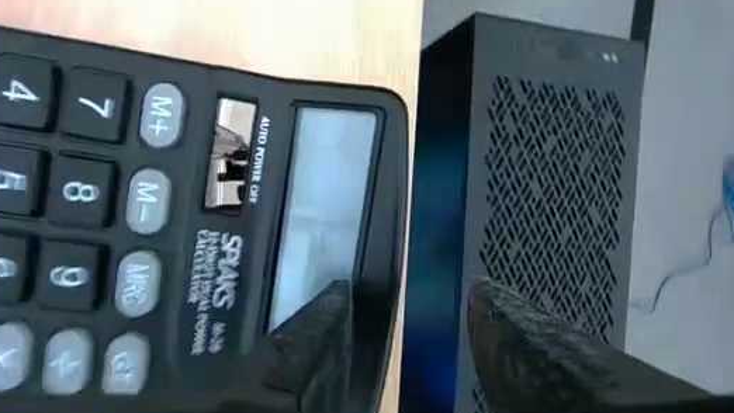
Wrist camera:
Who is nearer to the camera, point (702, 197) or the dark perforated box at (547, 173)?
the dark perforated box at (547, 173)
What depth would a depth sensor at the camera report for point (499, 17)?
51.2 centimeters
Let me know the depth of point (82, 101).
11.5 centimeters
